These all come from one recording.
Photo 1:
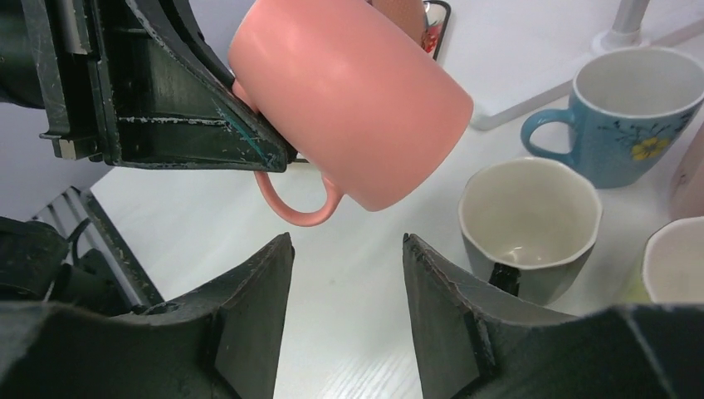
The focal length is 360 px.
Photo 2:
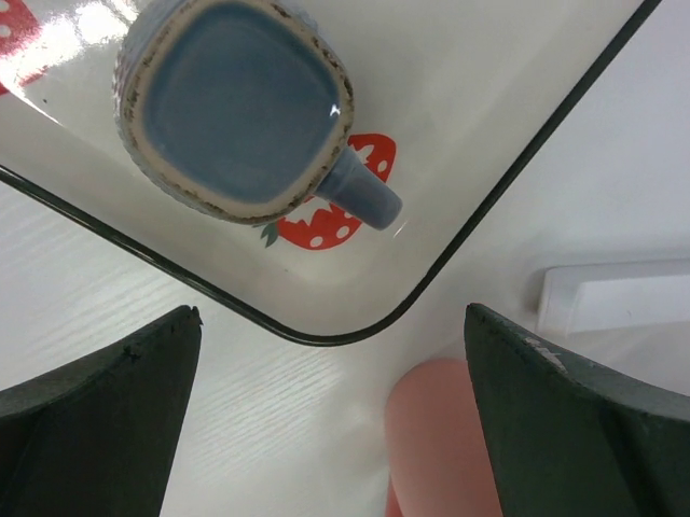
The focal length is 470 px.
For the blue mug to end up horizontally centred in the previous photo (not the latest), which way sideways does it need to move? left
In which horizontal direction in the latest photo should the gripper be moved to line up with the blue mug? left
